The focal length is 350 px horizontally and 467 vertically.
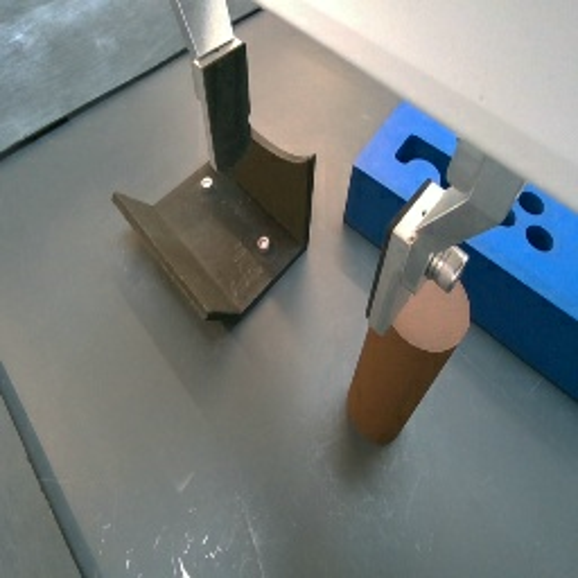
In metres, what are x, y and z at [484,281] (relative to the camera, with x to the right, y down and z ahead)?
(0.144, -0.004, 0.250)

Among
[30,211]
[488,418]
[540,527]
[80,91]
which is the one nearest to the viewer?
[540,527]

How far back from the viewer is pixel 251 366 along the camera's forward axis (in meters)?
0.257

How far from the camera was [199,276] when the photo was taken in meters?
0.267

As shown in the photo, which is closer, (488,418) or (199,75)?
(199,75)

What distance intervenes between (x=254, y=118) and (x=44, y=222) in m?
0.217

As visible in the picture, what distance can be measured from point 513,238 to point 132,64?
411mm

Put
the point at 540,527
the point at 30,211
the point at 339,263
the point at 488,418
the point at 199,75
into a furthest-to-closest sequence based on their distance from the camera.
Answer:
1. the point at 30,211
2. the point at 339,263
3. the point at 488,418
4. the point at 540,527
5. the point at 199,75

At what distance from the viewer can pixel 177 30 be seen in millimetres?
431

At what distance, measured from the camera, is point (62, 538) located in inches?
7.81

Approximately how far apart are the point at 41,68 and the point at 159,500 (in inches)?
13.93

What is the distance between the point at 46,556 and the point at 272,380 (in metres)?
0.148

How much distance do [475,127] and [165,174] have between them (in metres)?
0.321

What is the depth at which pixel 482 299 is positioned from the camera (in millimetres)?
258

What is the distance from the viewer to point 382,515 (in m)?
0.215

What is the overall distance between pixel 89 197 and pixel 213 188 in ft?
0.389

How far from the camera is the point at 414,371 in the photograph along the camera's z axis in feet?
0.547

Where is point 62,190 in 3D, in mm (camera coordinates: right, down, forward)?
(-209, -70, 332)

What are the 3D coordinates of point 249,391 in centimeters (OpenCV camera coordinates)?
(-2.3, 5.5, 24.9)

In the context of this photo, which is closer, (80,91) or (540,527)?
(540,527)

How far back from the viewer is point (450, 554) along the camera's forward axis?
206 mm

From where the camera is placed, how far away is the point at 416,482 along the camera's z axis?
0.733 ft

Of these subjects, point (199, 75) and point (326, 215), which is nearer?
point (199, 75)
